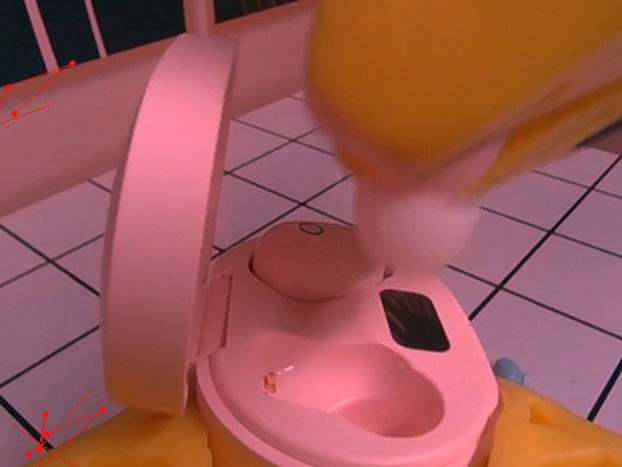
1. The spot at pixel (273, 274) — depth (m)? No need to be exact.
0.10 m
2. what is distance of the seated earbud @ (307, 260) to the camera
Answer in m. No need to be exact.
0.10 m
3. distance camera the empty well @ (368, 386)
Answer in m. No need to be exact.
0.09 m
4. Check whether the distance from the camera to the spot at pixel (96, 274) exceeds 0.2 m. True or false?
True
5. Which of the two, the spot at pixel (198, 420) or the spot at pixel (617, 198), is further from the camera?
The spot at pixel (617, 198)
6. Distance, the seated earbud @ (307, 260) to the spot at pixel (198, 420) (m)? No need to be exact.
0.03 m
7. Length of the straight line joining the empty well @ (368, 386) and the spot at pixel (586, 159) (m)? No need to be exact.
0.66 m
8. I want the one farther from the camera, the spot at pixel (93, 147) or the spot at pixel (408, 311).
The spot at pixel (93, 147)
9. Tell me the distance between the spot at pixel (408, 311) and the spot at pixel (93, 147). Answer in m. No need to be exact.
0.62 m
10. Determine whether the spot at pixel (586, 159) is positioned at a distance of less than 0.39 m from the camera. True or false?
False
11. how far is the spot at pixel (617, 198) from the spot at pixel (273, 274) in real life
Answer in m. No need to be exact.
0.59 m
